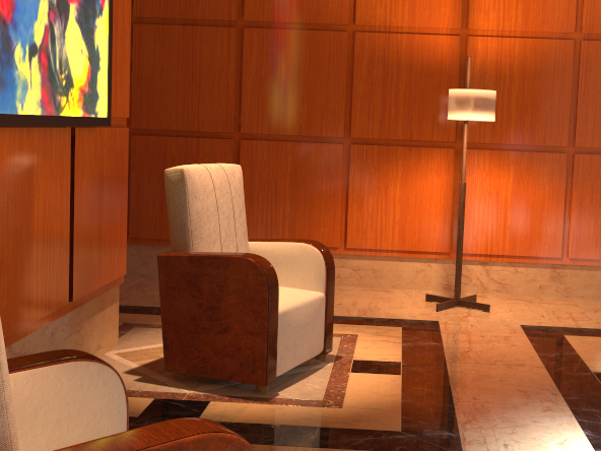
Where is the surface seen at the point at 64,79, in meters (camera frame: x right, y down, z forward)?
(-0.92, -0.57, 3.57)

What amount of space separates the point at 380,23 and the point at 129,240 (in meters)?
2.42

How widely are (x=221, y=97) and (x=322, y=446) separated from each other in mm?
3692

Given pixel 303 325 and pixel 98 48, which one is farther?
pixel 303 325

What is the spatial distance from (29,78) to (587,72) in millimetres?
4241

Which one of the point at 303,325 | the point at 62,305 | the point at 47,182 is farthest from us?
the point at 303,325

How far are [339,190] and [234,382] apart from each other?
2633 millimetres

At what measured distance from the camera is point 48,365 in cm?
217

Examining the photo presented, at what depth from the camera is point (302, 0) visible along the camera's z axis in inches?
251

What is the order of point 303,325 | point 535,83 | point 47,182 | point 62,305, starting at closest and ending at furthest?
point 47,182, point 62,305, point 303,325, point 535,83

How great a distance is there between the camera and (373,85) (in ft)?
21.0

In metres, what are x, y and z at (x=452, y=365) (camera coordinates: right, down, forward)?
(0.76, 0.70, 4.50)

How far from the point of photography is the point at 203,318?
401 centimetres

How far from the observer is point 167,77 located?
21.5ft

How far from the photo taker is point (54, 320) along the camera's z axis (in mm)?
3827

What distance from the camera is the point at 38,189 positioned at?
3.53 meters

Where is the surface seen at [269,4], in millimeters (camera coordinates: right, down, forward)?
(-219, -1577, 6414)

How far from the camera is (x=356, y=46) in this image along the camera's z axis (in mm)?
6377

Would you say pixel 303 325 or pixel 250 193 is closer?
pixel 303 325

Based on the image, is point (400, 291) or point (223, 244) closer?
point (223, 244)

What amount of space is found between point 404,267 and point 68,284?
3.17 m

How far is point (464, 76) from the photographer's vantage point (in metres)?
6.33

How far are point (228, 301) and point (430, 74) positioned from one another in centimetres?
303
